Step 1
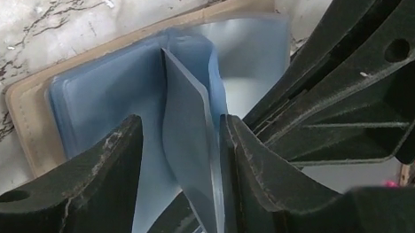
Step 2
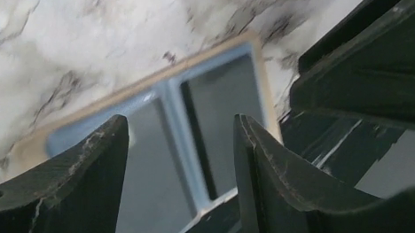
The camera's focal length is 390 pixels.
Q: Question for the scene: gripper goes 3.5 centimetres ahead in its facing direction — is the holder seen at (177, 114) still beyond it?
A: Yes
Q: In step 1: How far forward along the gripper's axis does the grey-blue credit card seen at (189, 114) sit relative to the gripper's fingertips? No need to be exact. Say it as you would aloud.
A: One centimetre
